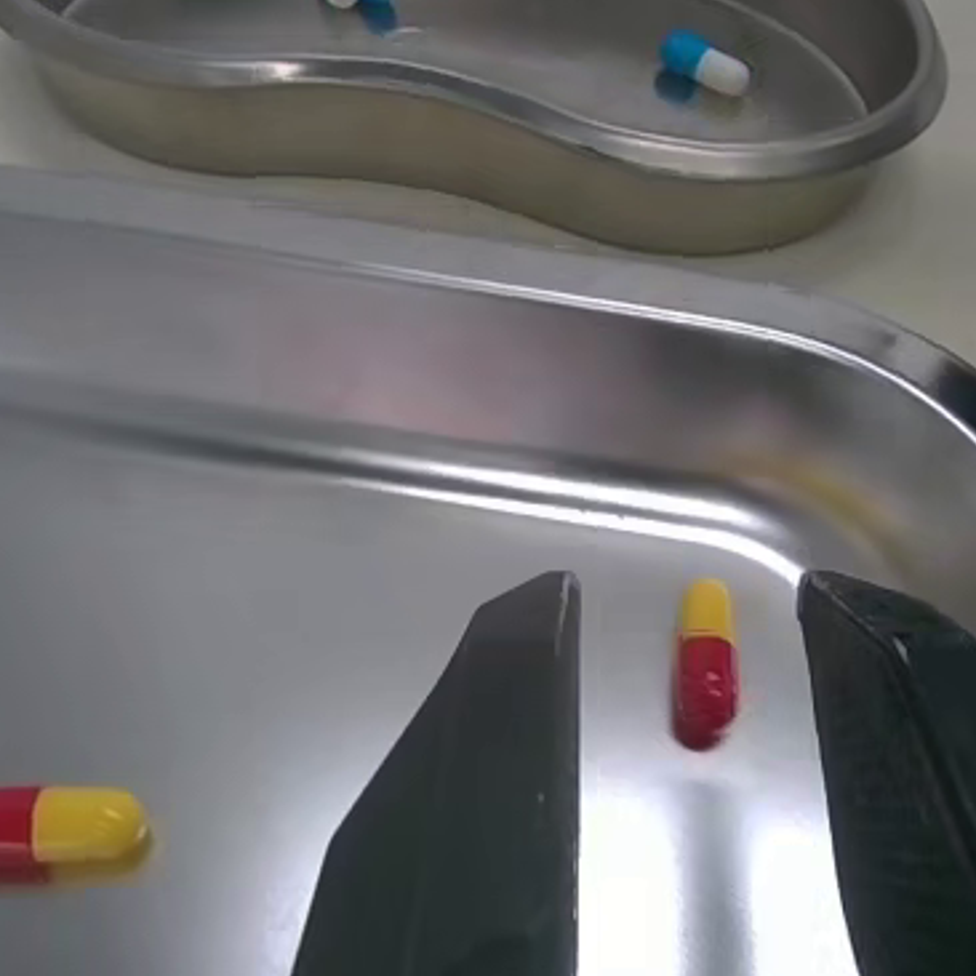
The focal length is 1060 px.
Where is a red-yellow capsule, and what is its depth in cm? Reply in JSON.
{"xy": [708, 657], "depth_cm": 13.1}
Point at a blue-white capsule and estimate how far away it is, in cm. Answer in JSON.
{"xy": [689, 57], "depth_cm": 22.0}
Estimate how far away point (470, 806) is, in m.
0.067
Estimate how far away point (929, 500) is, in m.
0.136
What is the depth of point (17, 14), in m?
0.170
